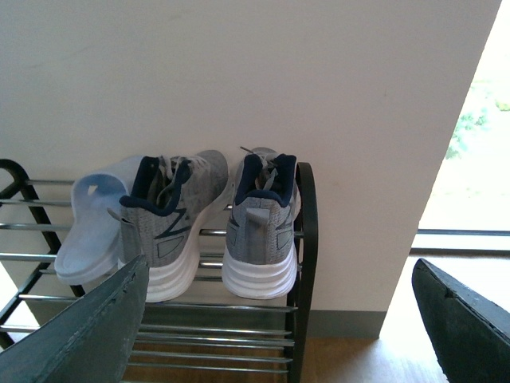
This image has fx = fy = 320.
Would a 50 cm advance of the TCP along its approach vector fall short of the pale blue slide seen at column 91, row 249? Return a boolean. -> False
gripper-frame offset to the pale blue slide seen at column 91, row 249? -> Left: 20.8 cm; down: 17.9 cm; forward: 22.2 cm
